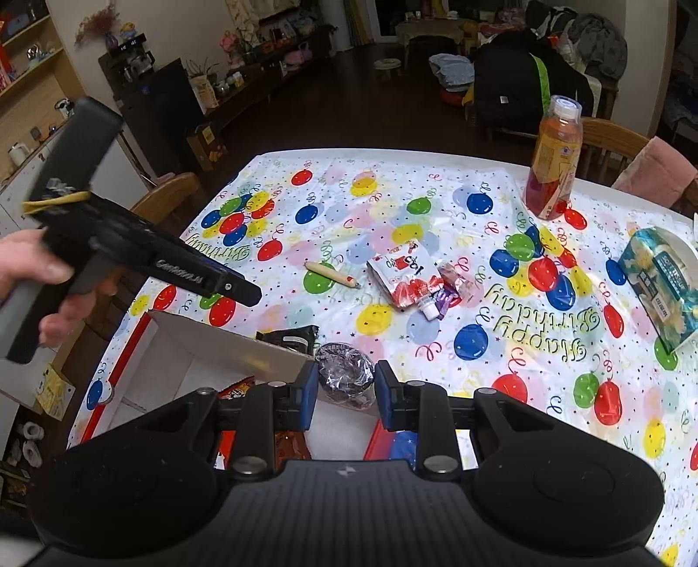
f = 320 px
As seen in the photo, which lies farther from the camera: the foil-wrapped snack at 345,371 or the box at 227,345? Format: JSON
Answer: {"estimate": "box"}
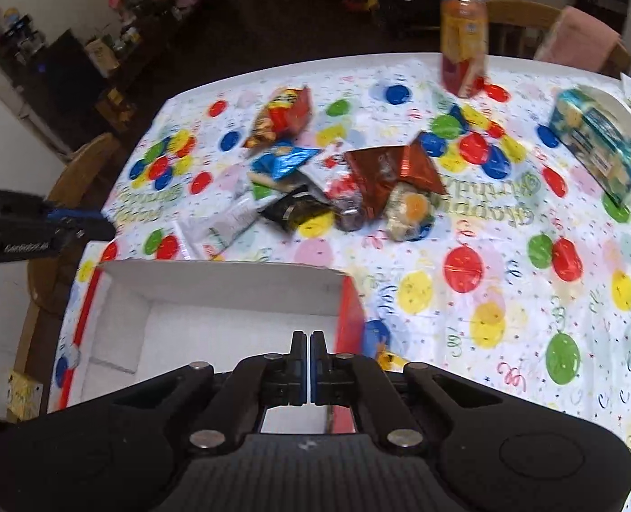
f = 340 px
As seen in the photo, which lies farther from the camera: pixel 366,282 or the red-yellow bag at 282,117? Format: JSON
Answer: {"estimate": "red-yellow bag at 282,117"}
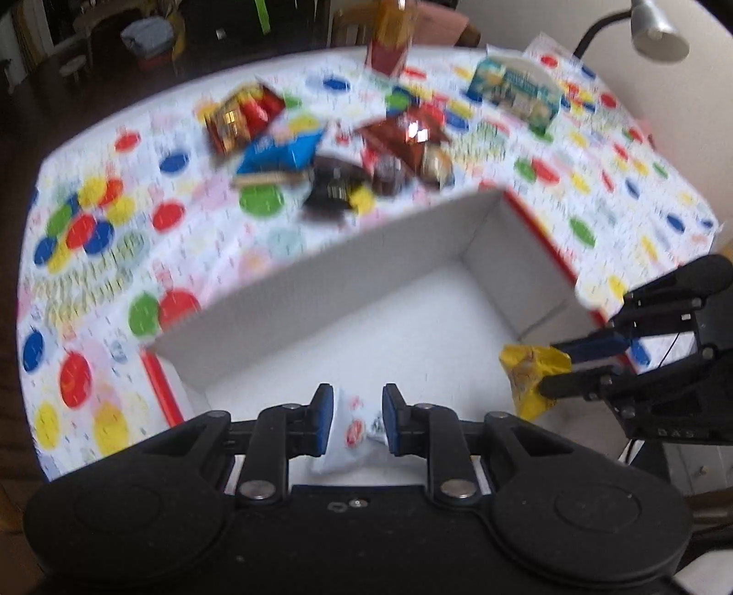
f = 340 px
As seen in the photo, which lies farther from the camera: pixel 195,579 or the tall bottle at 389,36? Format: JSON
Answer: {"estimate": "tall bottle at 389,36"}
